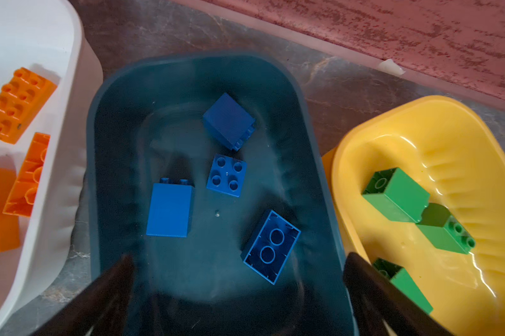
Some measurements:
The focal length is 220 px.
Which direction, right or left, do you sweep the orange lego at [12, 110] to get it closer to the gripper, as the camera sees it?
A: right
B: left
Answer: A
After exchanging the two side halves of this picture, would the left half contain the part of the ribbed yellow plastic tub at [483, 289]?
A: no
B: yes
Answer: B
